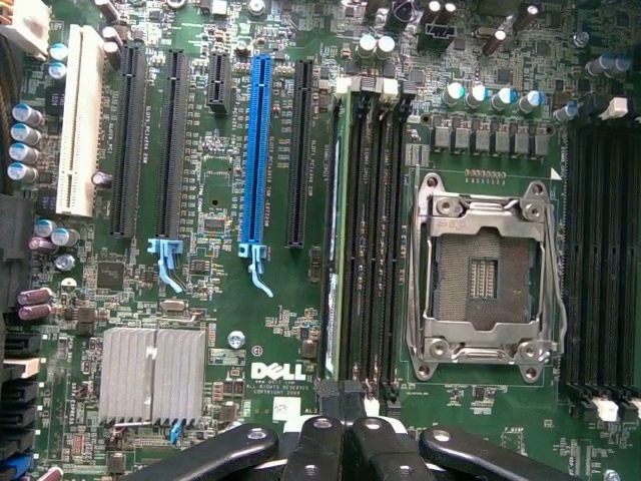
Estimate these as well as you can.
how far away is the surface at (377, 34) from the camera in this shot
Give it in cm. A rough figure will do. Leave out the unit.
20

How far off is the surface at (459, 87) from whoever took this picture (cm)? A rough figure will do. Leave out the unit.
20

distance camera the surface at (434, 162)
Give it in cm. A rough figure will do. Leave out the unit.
20

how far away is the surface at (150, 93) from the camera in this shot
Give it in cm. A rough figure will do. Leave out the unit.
19

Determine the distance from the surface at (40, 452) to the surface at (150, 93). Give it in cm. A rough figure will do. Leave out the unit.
18

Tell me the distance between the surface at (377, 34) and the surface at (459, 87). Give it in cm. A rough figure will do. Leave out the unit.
5

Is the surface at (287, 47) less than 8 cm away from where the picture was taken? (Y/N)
N

